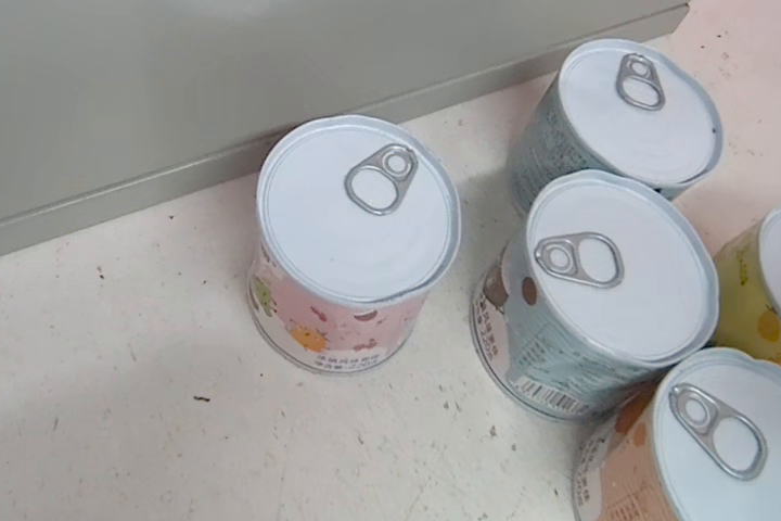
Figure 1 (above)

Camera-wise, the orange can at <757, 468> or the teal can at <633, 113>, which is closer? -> the orange can
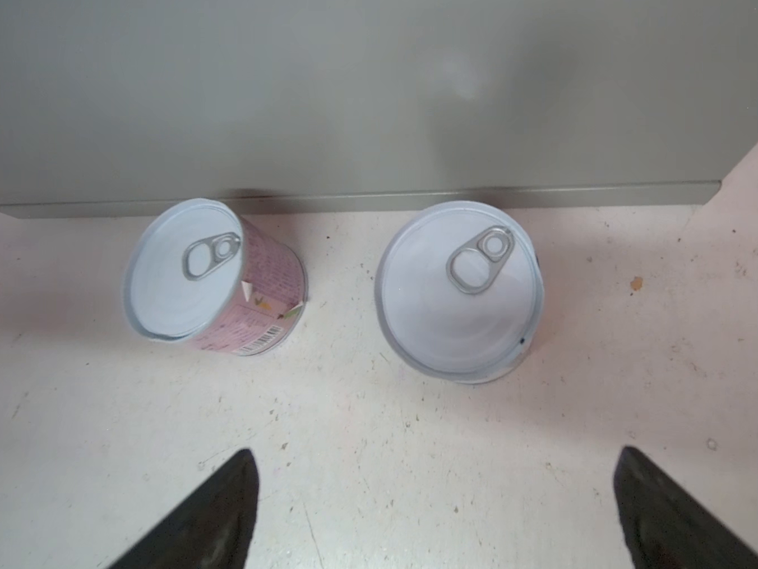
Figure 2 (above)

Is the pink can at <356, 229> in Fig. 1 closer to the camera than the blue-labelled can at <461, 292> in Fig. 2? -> no
